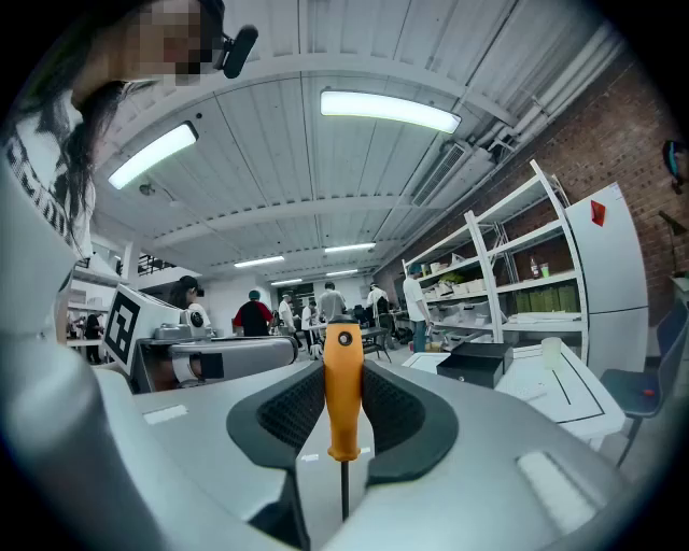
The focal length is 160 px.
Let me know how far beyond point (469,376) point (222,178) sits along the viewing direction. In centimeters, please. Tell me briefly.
Just about 111 centimetres.
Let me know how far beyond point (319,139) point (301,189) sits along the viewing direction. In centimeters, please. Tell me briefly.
Just about 75 centimetres.
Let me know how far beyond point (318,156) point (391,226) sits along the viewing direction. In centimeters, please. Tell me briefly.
Just about 214 centimetres.
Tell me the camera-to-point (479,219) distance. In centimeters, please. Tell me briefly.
Roughly 151 centimetres.
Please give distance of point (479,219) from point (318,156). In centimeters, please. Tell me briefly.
Roughly 203 centimetres.
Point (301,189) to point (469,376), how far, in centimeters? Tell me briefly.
approx 261 centimetres
